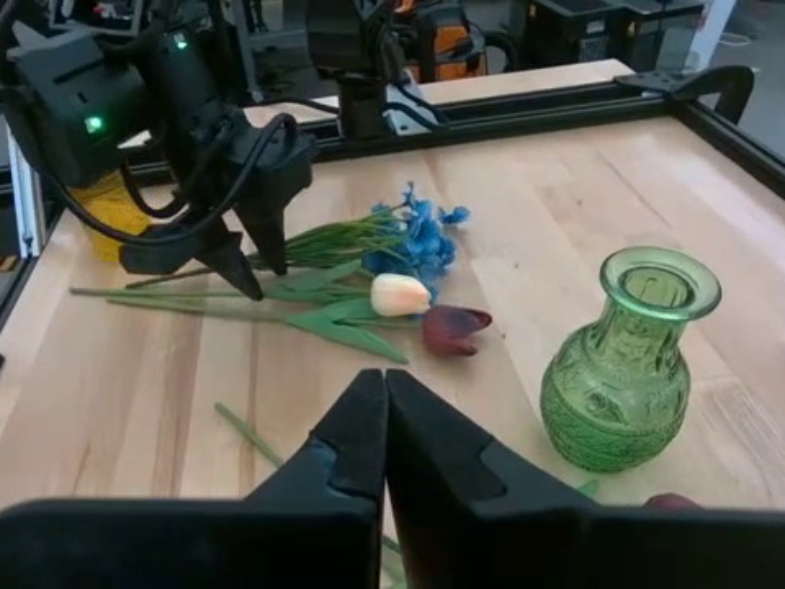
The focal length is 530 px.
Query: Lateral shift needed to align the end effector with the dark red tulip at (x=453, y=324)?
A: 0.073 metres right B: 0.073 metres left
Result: A
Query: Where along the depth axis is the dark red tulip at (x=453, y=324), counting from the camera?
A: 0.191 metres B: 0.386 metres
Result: B
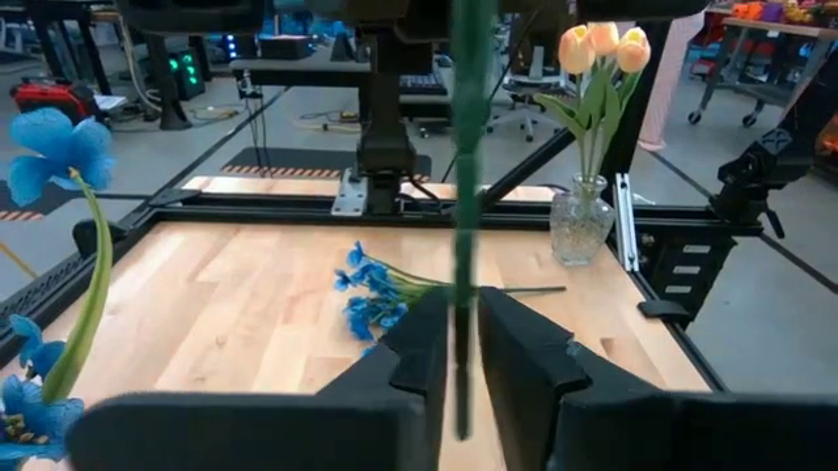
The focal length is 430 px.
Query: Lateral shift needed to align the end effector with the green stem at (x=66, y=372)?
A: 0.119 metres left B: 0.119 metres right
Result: A
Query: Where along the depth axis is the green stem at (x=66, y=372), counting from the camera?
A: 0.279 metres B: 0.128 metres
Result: B
